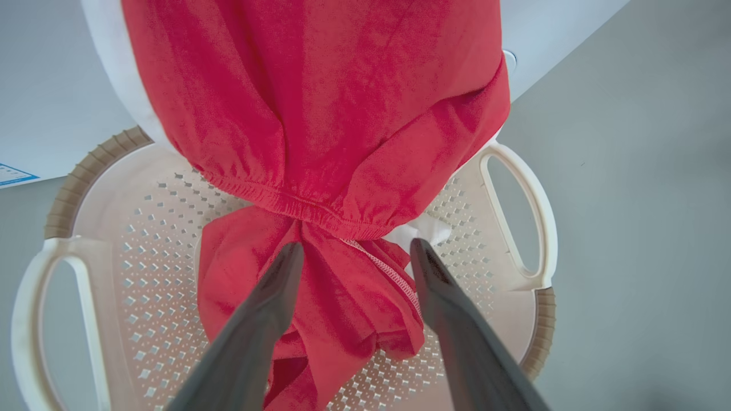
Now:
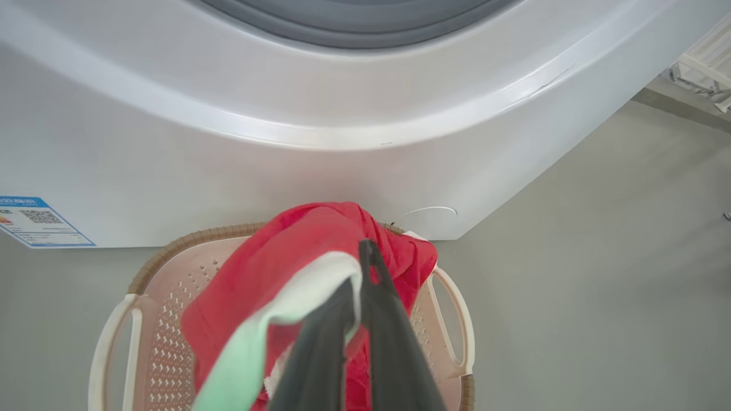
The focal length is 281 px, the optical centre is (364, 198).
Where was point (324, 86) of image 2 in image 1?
out of view
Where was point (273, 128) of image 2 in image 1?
out of view
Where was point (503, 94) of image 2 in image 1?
out of view
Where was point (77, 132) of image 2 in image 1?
out of view
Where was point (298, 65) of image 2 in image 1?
out of view
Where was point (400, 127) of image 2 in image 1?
out of view
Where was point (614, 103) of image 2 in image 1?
out of view
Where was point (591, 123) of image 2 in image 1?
out of view
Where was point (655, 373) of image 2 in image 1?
out of view
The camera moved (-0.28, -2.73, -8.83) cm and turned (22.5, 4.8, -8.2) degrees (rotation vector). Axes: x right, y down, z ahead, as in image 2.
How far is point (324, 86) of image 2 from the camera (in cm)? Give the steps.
In image 1: out of view, so can't triangulate
Depth ~ 20.6 cm
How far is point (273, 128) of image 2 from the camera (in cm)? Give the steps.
In image 1: out of view, so can't triangulate
Depth ~ 22.0 cm
